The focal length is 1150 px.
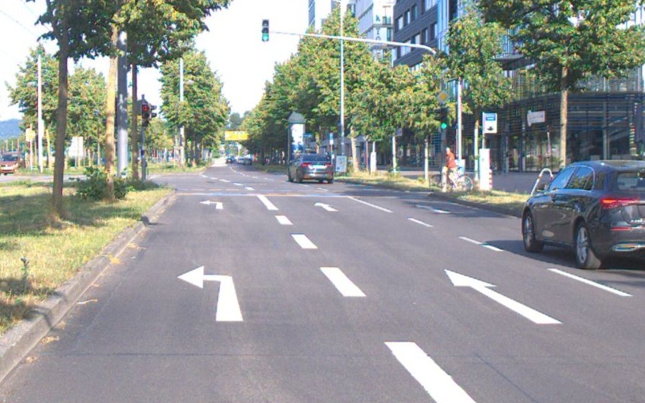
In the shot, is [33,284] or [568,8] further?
[568,8]

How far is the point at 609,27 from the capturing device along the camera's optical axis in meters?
29.4

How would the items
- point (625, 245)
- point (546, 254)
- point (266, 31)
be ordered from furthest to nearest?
point (266, 31) → point (546, 254) → point (625, 245)

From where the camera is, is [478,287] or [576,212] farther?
[576,212]

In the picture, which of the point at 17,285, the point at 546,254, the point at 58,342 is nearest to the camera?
the point at 58,342

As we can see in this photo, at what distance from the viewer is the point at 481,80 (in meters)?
39.5

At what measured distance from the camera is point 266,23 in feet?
143

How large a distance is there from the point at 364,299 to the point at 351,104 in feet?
207

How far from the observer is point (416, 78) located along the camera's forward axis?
165ft

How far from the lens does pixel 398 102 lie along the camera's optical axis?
5845cm

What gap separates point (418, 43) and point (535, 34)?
12531mm

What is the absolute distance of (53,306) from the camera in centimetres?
1020

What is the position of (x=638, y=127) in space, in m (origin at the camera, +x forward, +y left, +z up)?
(71.60, -19.21, 4.33)

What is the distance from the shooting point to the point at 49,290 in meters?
10.9

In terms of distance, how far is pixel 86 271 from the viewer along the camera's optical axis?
1296 cm

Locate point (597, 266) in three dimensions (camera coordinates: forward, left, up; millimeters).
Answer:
(15731, -3656, -820)

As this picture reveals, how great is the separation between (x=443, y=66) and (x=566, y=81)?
30.7 feet

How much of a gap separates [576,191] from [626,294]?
3.66 meters

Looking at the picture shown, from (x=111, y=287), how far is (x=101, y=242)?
3.20 m

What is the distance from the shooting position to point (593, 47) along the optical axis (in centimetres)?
2916

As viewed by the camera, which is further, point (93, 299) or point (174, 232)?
point (174, 232)

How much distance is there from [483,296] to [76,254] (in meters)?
5.20

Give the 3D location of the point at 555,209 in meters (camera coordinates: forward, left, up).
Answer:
(17.88, -3.53, -0.10)
